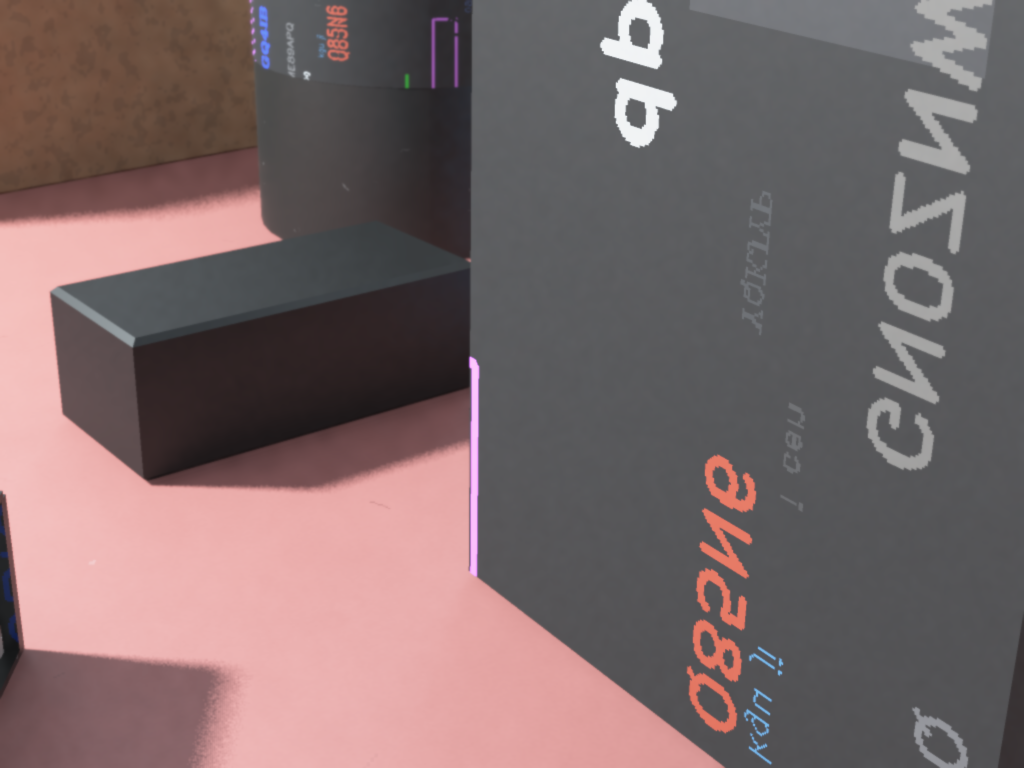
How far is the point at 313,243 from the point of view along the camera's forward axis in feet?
0.959

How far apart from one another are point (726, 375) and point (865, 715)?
3.9cm

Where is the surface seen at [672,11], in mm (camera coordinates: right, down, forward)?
(17, -40, 167)

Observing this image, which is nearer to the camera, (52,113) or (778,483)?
(778,483)

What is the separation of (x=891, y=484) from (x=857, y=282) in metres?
0.020

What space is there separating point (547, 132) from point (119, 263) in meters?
0.190

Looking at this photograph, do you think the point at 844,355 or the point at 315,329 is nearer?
the point at 844,355

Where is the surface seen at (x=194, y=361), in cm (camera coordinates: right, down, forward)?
(-5.1, -0.4, 25.4)

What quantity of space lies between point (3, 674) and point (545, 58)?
10.4cm

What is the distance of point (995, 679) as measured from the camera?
0.491ft

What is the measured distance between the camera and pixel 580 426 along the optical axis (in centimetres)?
19.9

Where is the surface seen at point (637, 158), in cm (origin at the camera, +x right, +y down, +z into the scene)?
(1.4, -2.5, 17.8)

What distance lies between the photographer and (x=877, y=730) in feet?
0.541

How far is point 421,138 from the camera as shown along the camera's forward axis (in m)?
0.350

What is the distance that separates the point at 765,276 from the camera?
6.47 inches

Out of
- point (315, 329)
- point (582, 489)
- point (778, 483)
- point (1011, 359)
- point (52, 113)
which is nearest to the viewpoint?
point (1011, 359)

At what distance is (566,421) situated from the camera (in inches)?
7.91

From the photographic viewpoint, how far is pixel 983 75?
13.6 centimetres

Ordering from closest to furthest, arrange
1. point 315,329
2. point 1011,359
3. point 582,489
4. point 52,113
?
point 1011,359 < point 582,489 < point 315,329 < point 52,113

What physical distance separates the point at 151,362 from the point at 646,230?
0.334ft

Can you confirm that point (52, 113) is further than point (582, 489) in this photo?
Yes

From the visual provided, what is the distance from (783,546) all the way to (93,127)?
0.295 meters

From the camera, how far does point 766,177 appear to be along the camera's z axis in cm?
16.1
